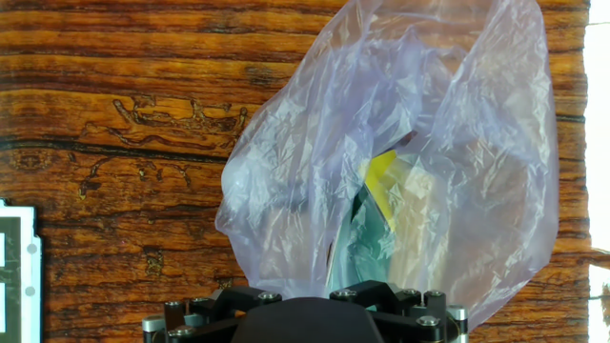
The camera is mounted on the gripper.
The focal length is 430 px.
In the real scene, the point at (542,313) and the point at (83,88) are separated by 52.4cm, point to point.
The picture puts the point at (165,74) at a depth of 43.7cm.
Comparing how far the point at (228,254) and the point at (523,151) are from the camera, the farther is the point at (228,254).
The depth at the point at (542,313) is 44.7cm.
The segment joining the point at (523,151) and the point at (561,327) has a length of 22.7cm.
